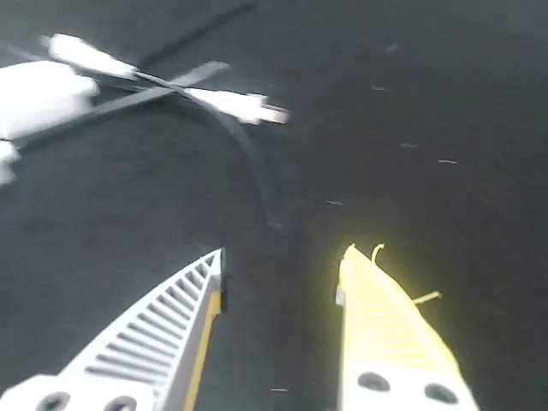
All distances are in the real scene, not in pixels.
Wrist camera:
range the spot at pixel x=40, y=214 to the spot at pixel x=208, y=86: 11.7 centimetres.
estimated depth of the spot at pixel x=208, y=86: 23.9 centimetres.
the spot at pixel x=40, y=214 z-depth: 19.9 centimetres.
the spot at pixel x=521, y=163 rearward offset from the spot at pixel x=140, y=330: 14.0 centimetres.
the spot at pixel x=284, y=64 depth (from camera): 25.4 centimetres.
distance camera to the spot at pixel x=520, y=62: 26.6 centimetres.
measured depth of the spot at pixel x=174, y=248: 19.5 centimetres.
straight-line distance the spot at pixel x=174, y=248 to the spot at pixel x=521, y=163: 20.4 centimetres.
